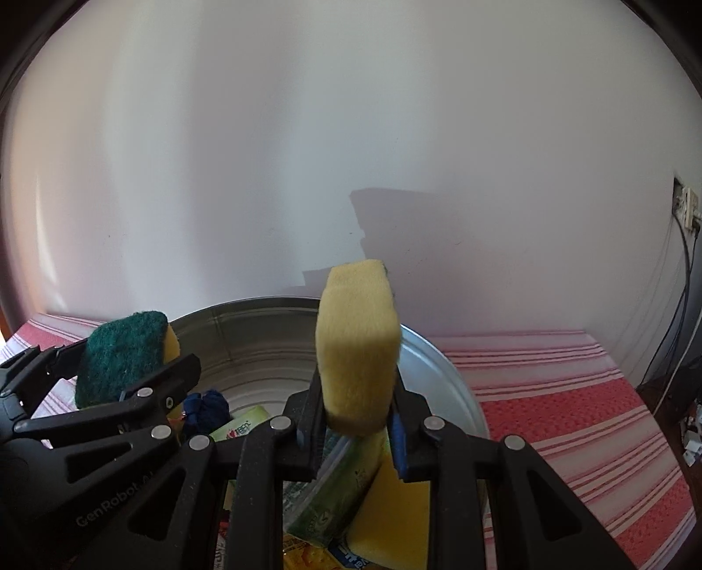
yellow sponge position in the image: (357,347)
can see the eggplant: False.
